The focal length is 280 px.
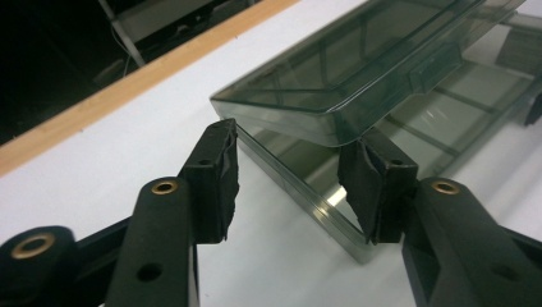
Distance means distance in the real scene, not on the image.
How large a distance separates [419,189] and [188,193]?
6.2cm

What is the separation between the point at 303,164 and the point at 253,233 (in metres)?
0.058

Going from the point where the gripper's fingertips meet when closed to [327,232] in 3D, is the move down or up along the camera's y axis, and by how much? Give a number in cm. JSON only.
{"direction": "down", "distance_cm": 4.4}

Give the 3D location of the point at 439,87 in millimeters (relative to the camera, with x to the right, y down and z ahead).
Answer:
(132, -52, 217)

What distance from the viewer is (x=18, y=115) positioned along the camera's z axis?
4.527 feet

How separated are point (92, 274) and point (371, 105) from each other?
0.309 ft

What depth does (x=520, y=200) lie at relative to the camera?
0.151m

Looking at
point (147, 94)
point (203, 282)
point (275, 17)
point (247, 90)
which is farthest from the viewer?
point (275, 17)

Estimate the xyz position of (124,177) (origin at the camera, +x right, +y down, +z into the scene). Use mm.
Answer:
(-120, 19, 227)

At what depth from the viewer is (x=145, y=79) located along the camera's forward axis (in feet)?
1.188

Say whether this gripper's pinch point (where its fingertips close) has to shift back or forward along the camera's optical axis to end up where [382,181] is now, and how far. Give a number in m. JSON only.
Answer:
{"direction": "back", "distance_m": 0.033}

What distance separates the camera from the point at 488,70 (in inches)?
8.53

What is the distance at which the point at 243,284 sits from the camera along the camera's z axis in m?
0.154

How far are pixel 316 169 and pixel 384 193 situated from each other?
11.0cm

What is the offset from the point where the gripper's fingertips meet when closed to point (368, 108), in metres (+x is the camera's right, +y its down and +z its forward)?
(0.024, -0.018, -0.016)

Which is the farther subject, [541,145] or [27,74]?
[27,74]

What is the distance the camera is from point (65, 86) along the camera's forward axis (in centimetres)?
131.6

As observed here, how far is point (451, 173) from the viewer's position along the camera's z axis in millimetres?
170

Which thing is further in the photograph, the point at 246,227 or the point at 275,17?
the point at 275,17

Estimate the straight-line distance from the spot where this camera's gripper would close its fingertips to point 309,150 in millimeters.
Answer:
91

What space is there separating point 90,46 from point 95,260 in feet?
6.442

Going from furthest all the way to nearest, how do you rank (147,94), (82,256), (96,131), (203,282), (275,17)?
(275,17) → (147,94) → (96,131) → (203,282) → (82,256)

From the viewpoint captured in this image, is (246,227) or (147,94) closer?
(246,227)

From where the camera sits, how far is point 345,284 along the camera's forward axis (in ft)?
0.469

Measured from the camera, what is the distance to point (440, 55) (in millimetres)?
111

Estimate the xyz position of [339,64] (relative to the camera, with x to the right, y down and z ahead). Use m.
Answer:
(0.056, -0.072, 0.225)

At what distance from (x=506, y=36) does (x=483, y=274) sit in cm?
22.5
